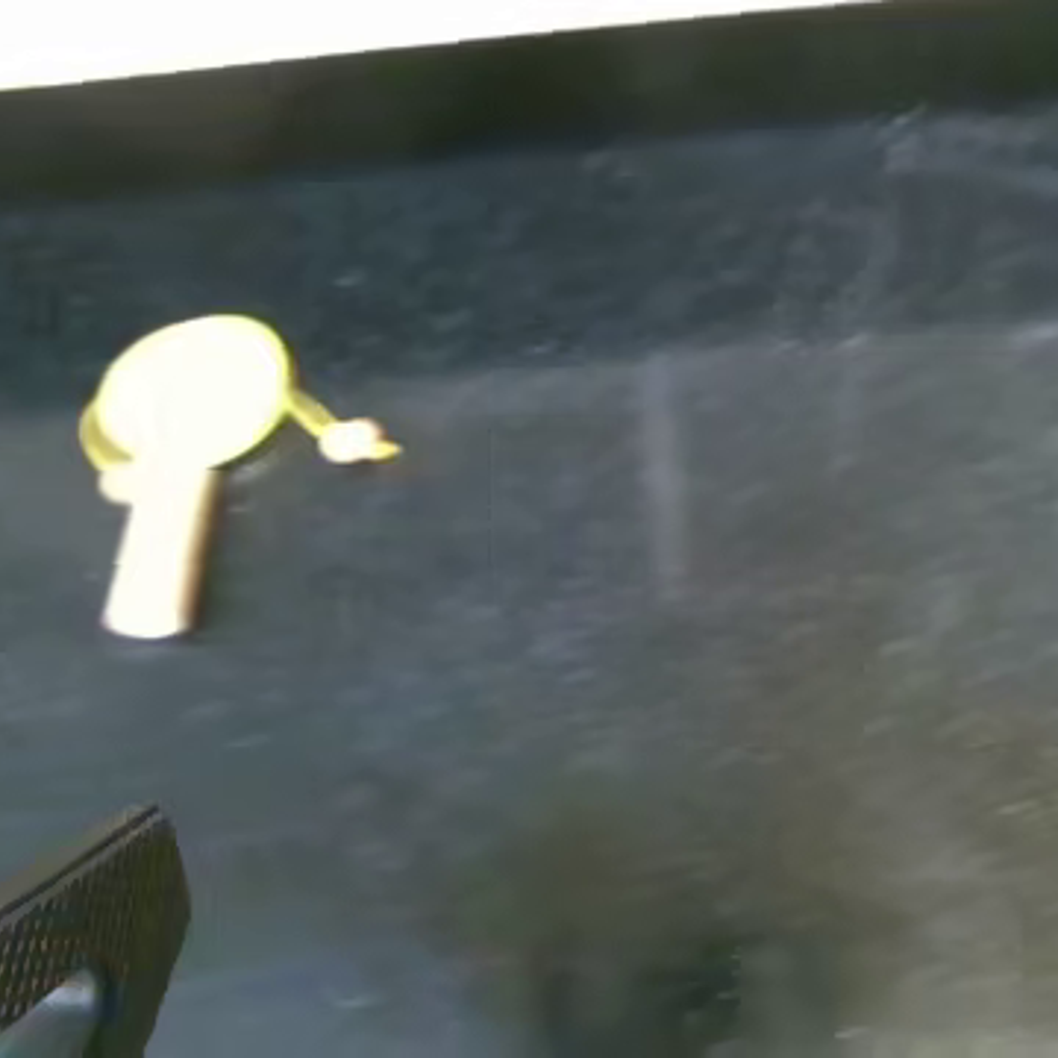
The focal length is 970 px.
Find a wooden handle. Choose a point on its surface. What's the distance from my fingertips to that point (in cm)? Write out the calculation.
Where the fingertips would meet: pixel (644, 834), depth ≈ 9.9 cm
Wooden handle: pixel (171, 489), depth ≈ 26.1 cm
Forward = object depth − fingertip depth = 26.1 − 9.9 = 16.2 cm
Right of the fingertips ≈ -12.8 cm
Down from the fingertips ≈ -4.4 cm
Distance = √(forward² + right² + down²) = √(16.2² + (-12.8)² + (-4.4)²) = 21.1 cm
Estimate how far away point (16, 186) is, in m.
0.333
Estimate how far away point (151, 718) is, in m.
0.252
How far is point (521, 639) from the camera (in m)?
0.255
